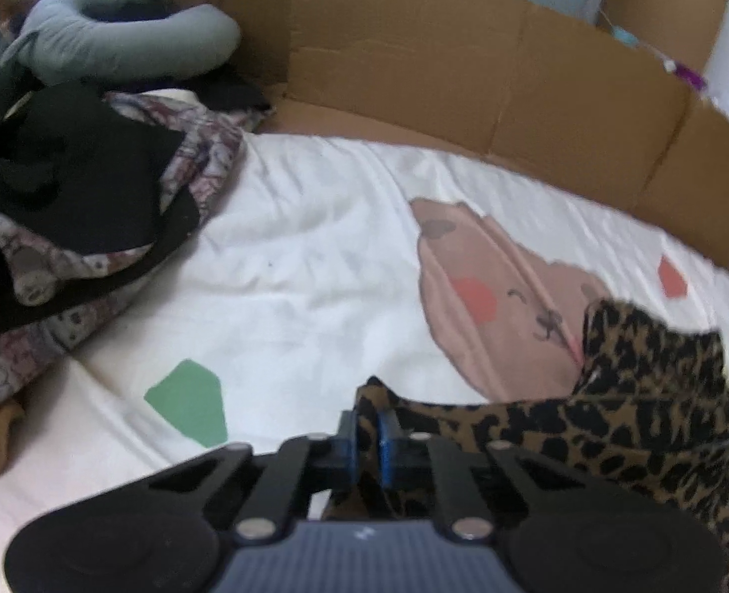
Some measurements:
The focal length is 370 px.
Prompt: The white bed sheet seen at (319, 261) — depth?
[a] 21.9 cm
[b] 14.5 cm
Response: a

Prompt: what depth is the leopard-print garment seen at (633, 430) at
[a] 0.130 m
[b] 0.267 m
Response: a

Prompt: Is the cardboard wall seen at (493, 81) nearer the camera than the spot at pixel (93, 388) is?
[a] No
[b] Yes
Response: a

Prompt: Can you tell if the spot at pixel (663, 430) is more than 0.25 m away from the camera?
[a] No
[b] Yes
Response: a

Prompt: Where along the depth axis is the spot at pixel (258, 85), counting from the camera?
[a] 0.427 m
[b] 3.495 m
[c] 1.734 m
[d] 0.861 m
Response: a

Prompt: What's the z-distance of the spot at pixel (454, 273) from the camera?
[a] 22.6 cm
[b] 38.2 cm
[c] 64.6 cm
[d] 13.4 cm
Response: a

